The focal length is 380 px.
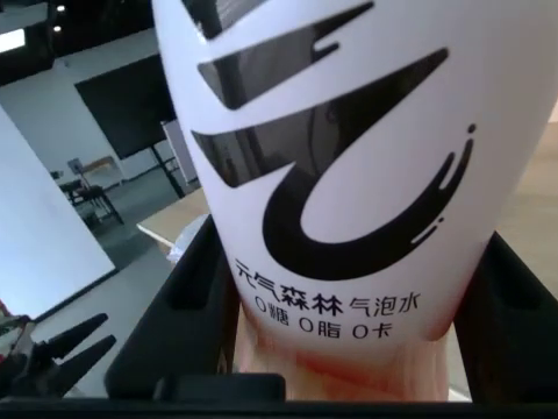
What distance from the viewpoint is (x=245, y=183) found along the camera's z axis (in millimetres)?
63

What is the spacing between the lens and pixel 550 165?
501mm

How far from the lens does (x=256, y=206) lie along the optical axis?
6.5cm

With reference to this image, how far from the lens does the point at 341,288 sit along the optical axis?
0.226 ft

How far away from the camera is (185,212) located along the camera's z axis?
1060mm

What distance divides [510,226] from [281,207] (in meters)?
0.446

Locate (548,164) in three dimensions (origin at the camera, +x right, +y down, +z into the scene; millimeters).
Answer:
(383, -64, 507)

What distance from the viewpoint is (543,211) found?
41.8 centimetres

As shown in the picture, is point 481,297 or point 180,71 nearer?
point 180,71

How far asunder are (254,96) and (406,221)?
0.031 m

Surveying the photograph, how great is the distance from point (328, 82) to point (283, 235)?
1.09 inches

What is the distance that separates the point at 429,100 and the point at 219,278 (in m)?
0.059

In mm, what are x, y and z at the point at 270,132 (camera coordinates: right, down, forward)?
(-1, -11, 56)

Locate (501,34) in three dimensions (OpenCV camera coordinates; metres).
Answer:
(0.028, -0.022, 0.045)

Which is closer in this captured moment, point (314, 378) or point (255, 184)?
point (255, 184)

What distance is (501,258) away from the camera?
0.087 meters

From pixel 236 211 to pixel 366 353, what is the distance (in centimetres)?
4.2

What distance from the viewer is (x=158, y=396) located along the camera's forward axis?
0.062 m

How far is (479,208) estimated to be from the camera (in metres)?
0.063

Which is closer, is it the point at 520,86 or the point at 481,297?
the point at 520,86
